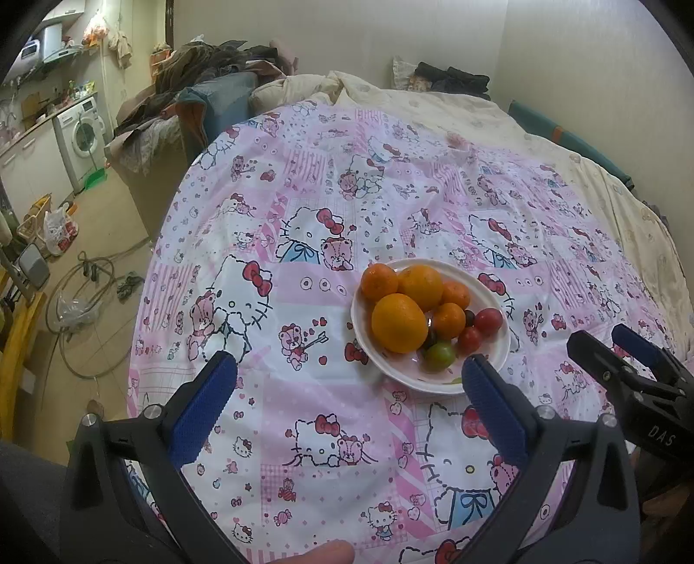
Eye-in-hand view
| depth at the cartoon-print sheet seen at [303, 243] | 0.360 meters |
| distant one of the spot at [270, 223], the big orange seen at [399, 323] | the spot at [270, 223] |
| range to the green fruit seen at [439, 356] | 0.264 meters |
| the spot at [549, 182] ↔ the spot at [348, 96] distance | 0.747 meters |
| direct distance the green fruit seen at [439, 356]–the cartoon-print sheet seen at [303, 243] | 0.226 meters |
